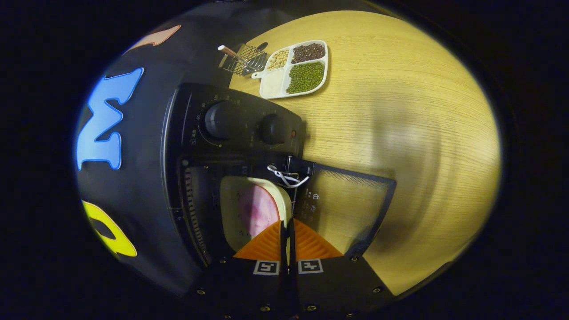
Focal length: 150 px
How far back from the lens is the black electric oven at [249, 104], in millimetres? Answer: It's 131 mm away.
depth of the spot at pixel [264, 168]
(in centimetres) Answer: I'd say 18.2 cm.
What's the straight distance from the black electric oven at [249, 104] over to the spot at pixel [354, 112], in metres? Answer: ~0.144 m
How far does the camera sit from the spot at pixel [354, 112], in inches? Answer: The depth is 6.9 in.
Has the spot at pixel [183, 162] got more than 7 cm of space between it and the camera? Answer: yes
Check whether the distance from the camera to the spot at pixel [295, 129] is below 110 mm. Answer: no
